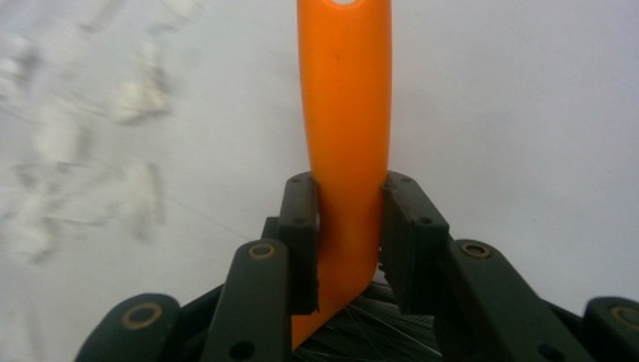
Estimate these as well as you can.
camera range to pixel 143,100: 7.5 in
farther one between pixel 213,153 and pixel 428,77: Pixel 213,153
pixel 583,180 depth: 5.2 in
